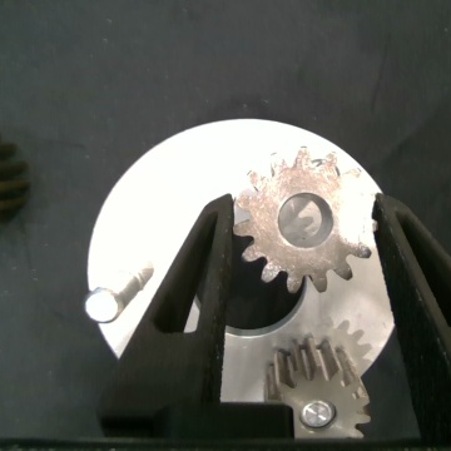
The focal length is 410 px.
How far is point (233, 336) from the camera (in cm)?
18.6
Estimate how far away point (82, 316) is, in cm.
18.8
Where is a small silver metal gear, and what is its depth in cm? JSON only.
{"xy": [305, 244], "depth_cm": 11.6}
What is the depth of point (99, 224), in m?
0.173
